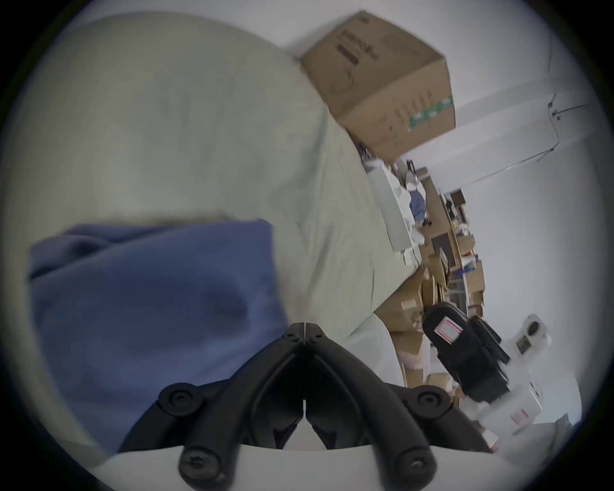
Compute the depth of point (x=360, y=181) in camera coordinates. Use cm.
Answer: 49.9
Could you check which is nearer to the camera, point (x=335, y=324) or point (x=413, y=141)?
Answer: point (x=335, y=324)
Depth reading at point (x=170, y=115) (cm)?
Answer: 15.0
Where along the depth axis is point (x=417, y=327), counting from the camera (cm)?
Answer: 91.3
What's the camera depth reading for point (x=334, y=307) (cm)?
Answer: 26.3
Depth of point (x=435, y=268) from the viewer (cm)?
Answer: 127.8
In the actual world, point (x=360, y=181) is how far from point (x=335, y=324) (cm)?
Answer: 40.8
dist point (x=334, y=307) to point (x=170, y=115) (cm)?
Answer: 36.0
